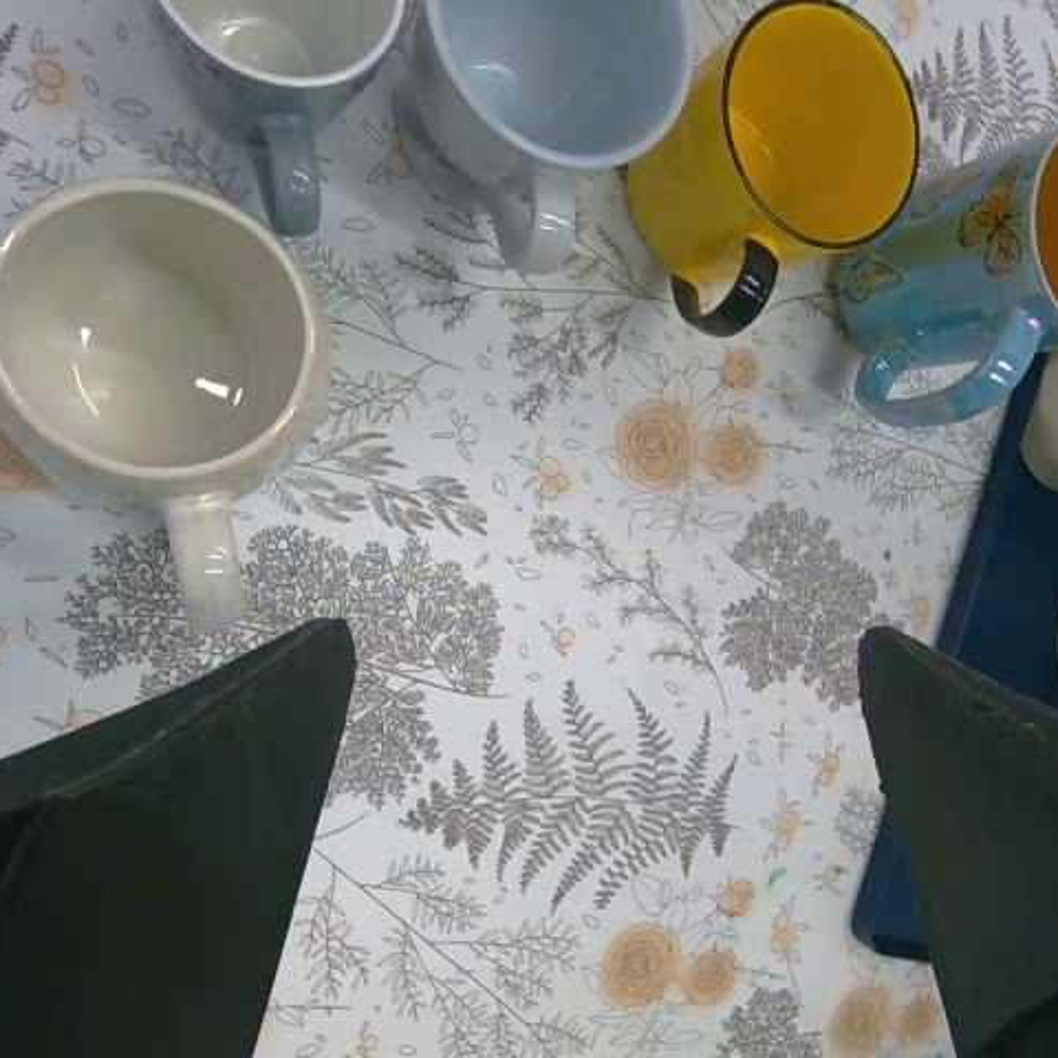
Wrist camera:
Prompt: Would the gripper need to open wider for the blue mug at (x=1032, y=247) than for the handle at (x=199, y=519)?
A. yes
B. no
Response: A. yes

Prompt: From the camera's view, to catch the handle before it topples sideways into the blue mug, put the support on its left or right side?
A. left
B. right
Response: B. right

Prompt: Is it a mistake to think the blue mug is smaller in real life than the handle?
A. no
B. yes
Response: B. yes

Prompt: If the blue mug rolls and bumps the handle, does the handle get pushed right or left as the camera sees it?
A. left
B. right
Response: A. left

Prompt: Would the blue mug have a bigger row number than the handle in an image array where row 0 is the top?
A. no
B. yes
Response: A. no

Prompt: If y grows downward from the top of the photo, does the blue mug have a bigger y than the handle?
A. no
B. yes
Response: A. no

